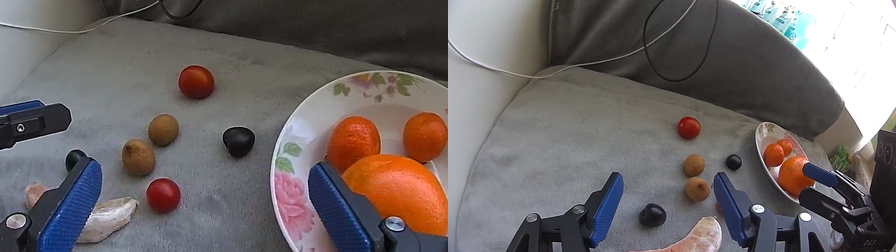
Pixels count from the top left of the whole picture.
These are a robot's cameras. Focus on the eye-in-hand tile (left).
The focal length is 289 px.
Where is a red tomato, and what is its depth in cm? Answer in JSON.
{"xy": [196, 82], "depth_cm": 26.7}
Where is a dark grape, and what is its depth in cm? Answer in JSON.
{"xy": [239, 141], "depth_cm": 21.1}
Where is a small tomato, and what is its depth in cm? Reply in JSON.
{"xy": [162, 195], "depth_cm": 18.8}
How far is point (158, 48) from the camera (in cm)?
34.8
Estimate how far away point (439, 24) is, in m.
0.21
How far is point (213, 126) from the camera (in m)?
0.24
